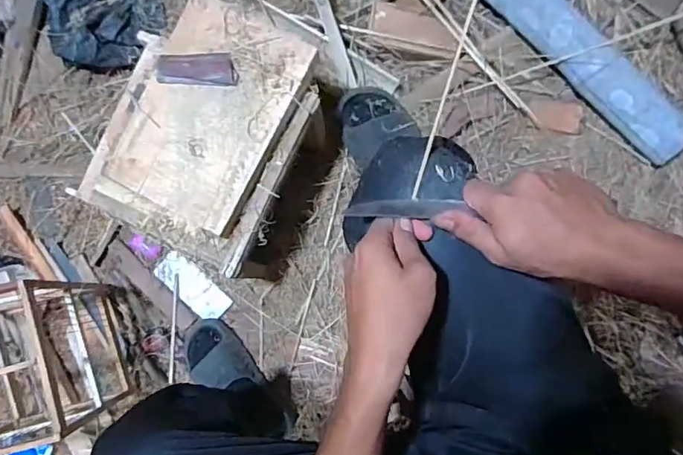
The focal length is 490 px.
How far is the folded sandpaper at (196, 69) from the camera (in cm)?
66.9
